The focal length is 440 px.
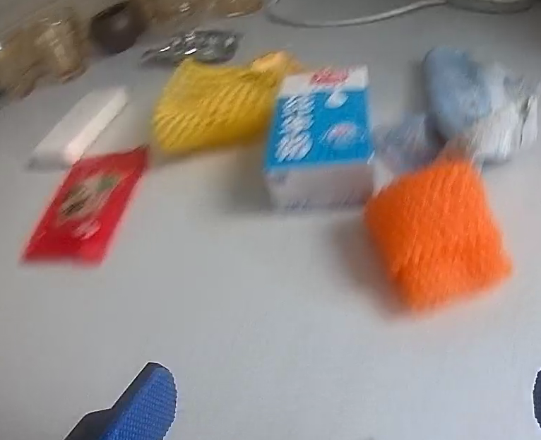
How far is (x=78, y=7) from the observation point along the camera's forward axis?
54.4 centimetres

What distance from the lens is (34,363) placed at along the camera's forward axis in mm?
253

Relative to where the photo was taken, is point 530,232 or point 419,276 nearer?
point 419,276

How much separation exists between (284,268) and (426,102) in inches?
7.41

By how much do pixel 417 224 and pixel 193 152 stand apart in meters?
0.203

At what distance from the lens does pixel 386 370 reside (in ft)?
0.660

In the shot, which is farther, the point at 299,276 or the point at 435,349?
the point at 299,276

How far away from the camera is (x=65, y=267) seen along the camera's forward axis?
11.89 inches

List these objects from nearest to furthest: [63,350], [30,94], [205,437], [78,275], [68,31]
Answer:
1. [205,437]
2. [63,350]
3. [78,275]
4. [68,31]
5. [30,94]

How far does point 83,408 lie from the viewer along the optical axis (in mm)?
224

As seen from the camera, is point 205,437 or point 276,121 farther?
point 276,121

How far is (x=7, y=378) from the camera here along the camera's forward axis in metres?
0.250

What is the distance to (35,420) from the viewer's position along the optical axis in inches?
8.87

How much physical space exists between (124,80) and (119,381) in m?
0.368

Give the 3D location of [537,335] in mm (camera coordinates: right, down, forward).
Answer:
(137, 60, 189)

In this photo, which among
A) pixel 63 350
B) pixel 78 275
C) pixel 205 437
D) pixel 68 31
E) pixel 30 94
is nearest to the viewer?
pixel 205 437

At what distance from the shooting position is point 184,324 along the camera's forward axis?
0.247 m

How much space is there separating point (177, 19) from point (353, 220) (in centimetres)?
40.3

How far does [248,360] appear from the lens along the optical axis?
0.730 feet

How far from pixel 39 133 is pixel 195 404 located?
1.289 ft

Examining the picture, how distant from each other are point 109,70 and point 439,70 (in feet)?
1.333

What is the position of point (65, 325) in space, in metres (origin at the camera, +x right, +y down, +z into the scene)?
(-0.142, 0.068, 0.267)

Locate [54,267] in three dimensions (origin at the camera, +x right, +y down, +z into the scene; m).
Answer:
(-0.169, 0.033, 0.306)
